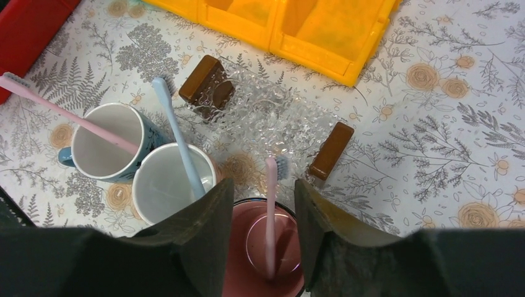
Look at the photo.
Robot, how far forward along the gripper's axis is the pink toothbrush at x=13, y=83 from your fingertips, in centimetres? 11.4 centimetres.
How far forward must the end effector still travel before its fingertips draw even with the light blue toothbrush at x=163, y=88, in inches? 3.3 inches.
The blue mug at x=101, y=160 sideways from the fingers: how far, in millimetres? 178 millimetres to the left.
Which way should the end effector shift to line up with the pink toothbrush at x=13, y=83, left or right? Left.
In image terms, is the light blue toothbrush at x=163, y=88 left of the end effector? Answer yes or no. Yes.
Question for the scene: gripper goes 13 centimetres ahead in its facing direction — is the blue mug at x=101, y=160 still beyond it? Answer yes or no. No.
